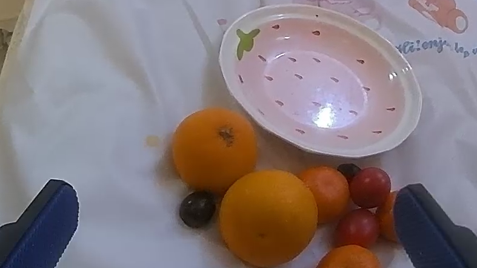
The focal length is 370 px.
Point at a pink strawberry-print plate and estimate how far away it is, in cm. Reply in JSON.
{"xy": [311, 74], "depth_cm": 37.1}
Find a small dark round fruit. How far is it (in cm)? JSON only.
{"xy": [196, 210], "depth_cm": 23.5}
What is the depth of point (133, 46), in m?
0.320
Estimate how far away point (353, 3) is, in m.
0.455
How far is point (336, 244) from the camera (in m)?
0.238
